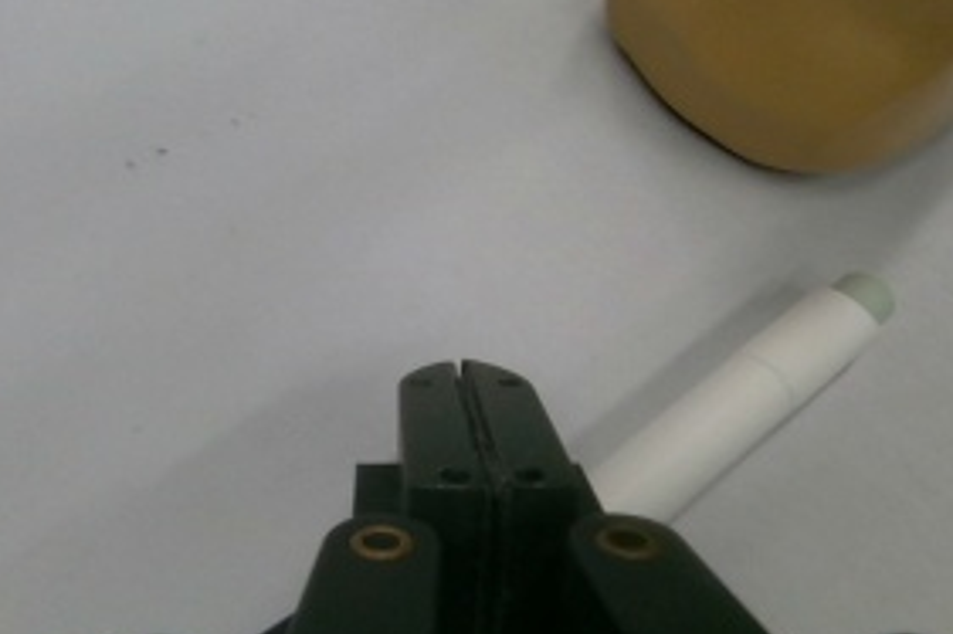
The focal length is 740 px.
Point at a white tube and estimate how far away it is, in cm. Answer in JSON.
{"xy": [791, 357], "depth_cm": 12.3}
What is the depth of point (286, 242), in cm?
12.9
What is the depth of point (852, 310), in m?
0.126
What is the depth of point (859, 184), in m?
0.142
